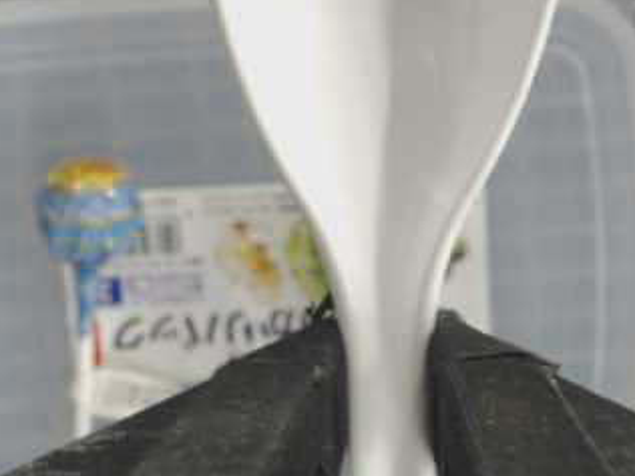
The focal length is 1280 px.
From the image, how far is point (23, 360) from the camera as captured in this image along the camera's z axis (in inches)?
14.04

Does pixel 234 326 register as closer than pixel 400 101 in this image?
No

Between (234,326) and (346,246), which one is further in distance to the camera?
(234,326)

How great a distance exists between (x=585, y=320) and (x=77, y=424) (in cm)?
14.2

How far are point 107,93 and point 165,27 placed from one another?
24mm

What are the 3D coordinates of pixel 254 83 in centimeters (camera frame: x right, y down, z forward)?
(-0.8, -2.0, 16.4)

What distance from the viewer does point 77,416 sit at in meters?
0.347

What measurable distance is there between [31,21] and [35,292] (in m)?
0.074

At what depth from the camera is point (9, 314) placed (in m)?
0.357

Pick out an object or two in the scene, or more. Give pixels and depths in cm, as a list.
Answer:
- printed paper label [183, 304]: 35.4 cm
- chinese spoon [384, 1]: 17.1 cm

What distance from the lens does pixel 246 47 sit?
0.164 metres

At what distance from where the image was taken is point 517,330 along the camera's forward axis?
1.160 ft

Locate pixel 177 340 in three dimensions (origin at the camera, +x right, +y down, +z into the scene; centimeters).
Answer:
(-3.8, 2.8, 35.4)

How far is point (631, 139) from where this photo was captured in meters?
0.348

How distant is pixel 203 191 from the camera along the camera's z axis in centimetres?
35.3

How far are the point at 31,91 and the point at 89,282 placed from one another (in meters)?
0.056

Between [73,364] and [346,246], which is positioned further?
[73,364]

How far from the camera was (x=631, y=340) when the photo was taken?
1.151ft
